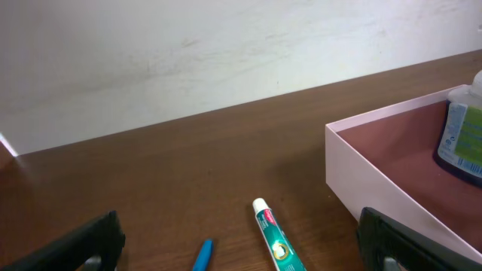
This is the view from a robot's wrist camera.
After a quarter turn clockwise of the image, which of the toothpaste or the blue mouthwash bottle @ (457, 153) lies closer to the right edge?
the blue mouthwash bottle
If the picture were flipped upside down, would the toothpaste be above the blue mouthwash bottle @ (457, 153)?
yes
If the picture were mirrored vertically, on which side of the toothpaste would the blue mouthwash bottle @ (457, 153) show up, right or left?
right
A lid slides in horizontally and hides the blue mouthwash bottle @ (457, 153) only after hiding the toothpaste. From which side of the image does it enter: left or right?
left
